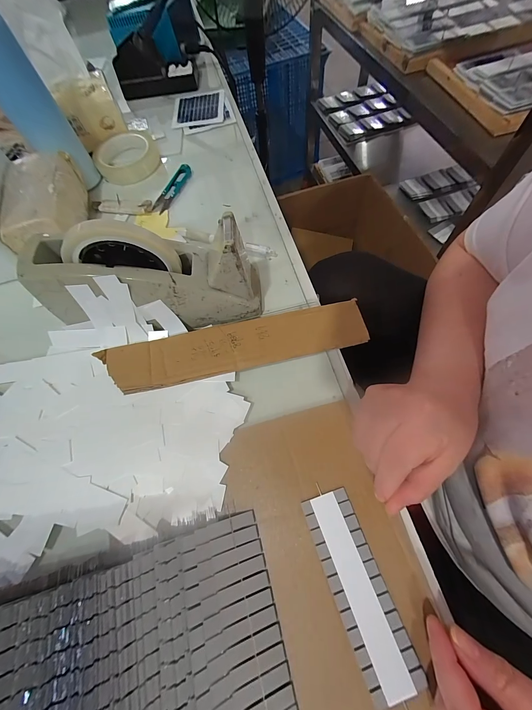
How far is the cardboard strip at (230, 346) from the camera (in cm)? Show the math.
Edge pixels: (107, 374), (362, 321)
True size ≈ 27.5 cm
Size in pixels = √((362 - 107)² + (374 - 321)²) = 260 px
Focal length ≈ 270 px
Depth = focal length × true size / size in pixels = 270 × 27.5 / 260 = 28.6 cm
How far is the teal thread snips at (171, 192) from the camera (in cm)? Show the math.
Edge pixels: (188, 165), (155, 211)
True size ≈ 9.0 cm
Size in pixels = √((188 - 155)² + (211 - 165)²) = 57 px
Depth = focal length × true size / size in pixels = 270 × 9.0 / 57 = 42.6 cm
